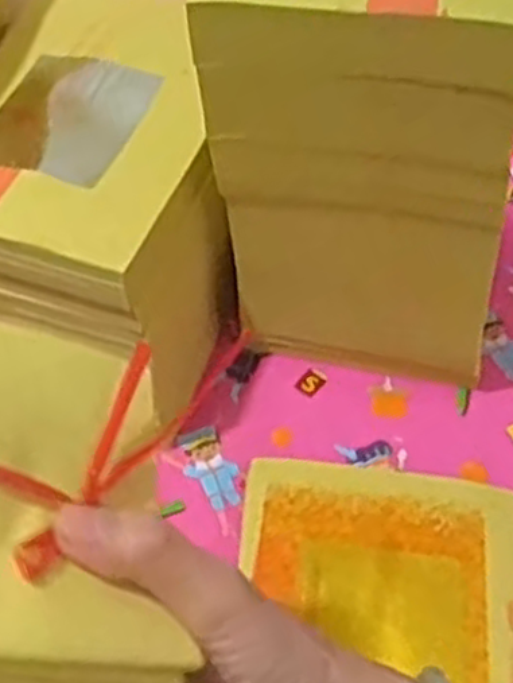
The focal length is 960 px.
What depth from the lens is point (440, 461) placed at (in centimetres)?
61.6

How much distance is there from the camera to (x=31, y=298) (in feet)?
1.763

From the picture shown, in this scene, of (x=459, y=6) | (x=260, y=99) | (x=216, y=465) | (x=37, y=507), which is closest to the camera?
(x=37, y=507)

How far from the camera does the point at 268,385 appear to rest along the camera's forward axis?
0.643 metres

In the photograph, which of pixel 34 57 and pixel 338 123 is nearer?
pixel 338 123

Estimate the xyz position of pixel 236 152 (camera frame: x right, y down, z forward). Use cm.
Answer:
(-1.1, -10.2, 51.3)

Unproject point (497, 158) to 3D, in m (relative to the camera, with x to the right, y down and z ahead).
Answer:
(0.123, -0.094, 0.486)

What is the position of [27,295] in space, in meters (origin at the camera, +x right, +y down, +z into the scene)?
(-0.129, -0.026, 0.536)

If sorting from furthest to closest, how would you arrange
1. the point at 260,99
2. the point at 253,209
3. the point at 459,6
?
1. the point at 253,209
2. the point at 260,99
3. the point at 459,6

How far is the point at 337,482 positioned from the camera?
1.860 ft

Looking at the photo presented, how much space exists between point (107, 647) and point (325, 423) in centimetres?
36.2

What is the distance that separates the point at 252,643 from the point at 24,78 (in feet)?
1.399

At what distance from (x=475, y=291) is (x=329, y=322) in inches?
3.74

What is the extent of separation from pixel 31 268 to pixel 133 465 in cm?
22.9

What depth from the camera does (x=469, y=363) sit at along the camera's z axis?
633 millimetres

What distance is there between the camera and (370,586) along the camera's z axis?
528 millimetres

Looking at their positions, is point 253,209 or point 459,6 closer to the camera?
point 459,6

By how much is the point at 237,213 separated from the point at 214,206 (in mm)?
30

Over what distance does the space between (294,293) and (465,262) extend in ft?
0.348

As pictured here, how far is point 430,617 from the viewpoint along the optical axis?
51.9 cm

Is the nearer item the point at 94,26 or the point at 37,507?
the point at 37,507

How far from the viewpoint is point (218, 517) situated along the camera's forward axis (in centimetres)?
58.6

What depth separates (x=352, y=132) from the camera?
0.493 m
